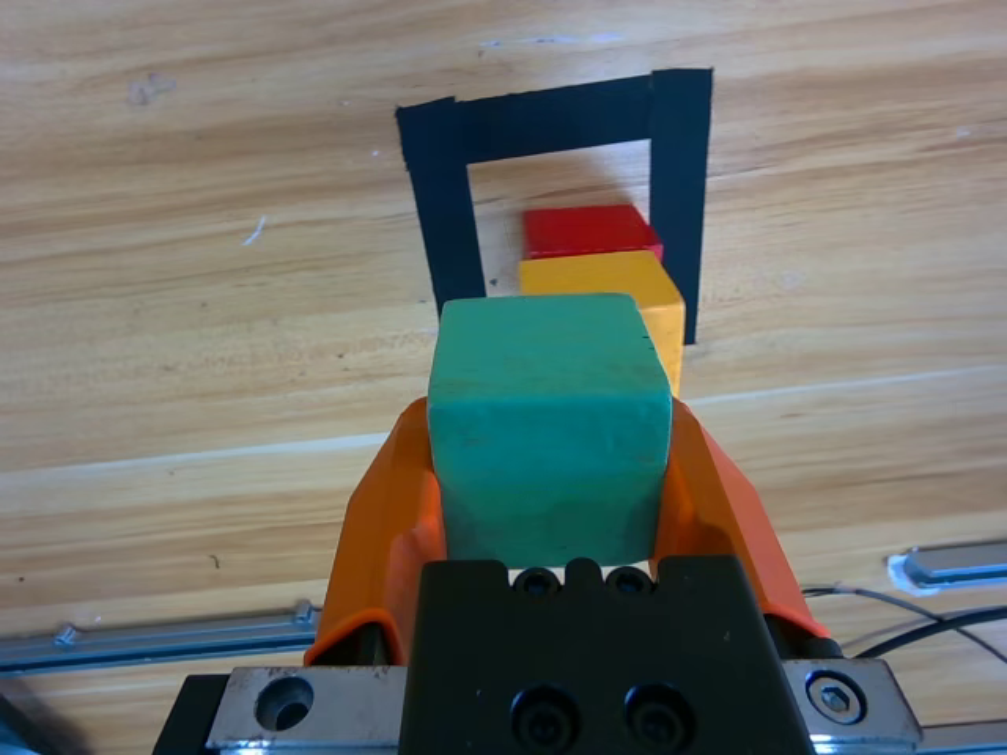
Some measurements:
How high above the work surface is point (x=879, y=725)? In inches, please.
Its height is 7.2 in.

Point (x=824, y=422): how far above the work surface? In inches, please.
Its height is 0.0 in.

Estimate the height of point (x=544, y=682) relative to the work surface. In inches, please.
It's 7.1 in up.

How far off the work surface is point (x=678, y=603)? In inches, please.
It's 6.7 in up.

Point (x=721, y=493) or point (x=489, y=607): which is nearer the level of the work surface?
It's point (x=721, y=493).

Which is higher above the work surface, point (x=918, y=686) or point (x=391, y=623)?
Point (x=391, y=623) is higher.

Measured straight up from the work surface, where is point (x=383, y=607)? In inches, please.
It's 6.4 in up.

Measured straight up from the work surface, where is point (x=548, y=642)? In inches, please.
It's 6.9 in up.

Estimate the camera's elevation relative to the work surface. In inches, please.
It's 8.5 in up.

